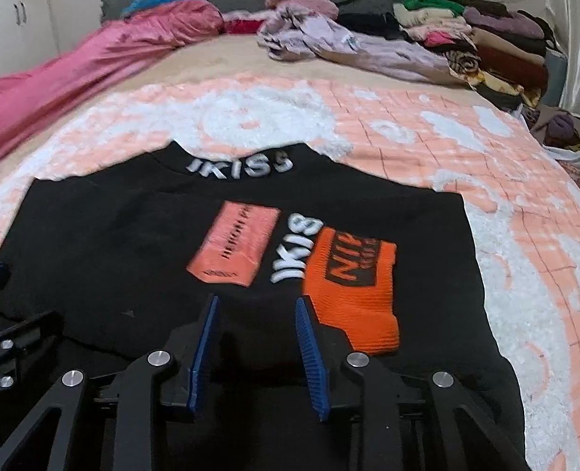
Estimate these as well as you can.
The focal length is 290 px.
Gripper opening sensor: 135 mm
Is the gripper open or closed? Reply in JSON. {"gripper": "open"}
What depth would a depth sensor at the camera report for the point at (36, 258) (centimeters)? 15.1
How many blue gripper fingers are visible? Two fingers
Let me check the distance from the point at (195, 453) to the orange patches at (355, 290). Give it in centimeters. 11.7
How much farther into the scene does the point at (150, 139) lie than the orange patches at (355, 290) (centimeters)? 17.0
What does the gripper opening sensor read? 135 mm
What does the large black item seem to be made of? It seems to be made of soft fabric.
